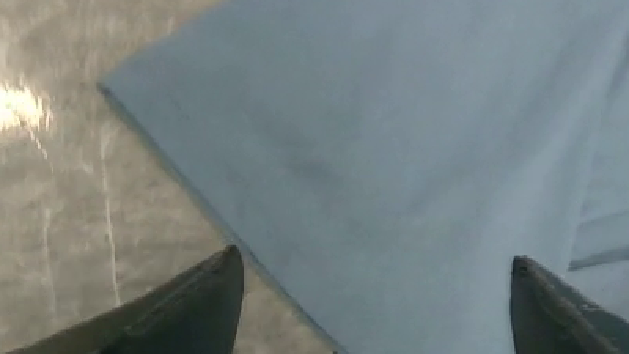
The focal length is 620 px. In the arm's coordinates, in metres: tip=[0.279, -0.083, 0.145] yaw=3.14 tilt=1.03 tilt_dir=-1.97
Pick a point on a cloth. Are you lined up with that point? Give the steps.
Cloth: pixel (552, 41)
Spot straight below the gripper: (213, 240)
Error right in the image ≈ 0.202 m
Error up in the image ≈ 0.117 m
Image right, in the arm's axes = (cos(yaw), sin(yaw)) = (cos(3.14), sin(3.14)) = (-1.000, 0.002)
Image up, in the arm's axes = (-sin(yaw), cos(yaw)) = (-0.002, -1.000)
Move = error right × image right + error up × image up = 0.202 × (-1.000, 0.002) + 0.117 × (-0.002, -1.000) = (-0.202, -0.117) m
New position = tip + move = (0.279, -0.083) + (-0.202, -0.117) = (0.077, -0.200) m
Length of the move = √((-0.202)² + (-0.117)²) = 0.233 m
Lined up (within 0.02 m)? 0.233 ≥ 0.02, so no
